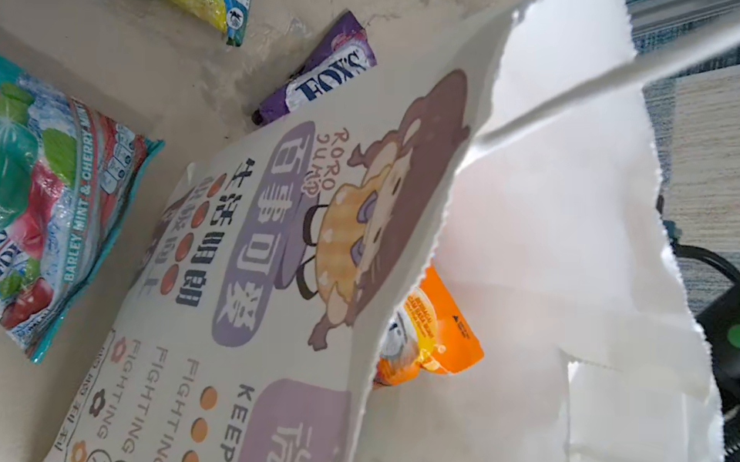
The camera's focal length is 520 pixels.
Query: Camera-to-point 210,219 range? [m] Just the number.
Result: 0.202
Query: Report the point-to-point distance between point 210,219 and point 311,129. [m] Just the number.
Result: 0.057
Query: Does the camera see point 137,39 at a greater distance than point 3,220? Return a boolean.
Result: True
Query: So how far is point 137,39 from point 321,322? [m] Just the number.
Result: 0.267
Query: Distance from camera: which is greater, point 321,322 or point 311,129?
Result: point 311,129
